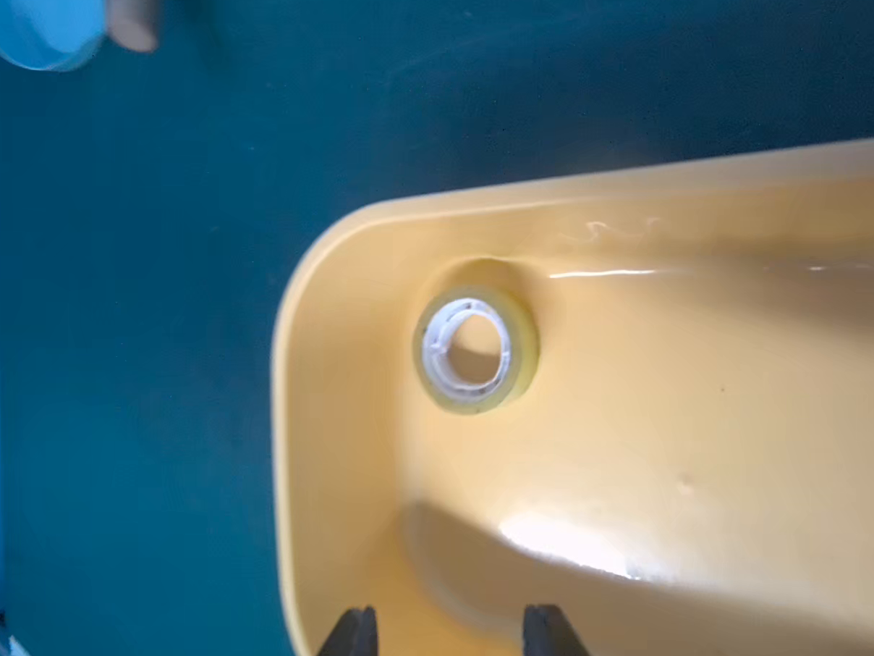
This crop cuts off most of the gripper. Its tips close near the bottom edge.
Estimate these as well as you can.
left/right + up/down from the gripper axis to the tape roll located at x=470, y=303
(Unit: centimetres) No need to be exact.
Right 1cm, up 4cm.
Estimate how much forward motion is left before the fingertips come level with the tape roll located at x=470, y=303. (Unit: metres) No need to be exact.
0.09m.
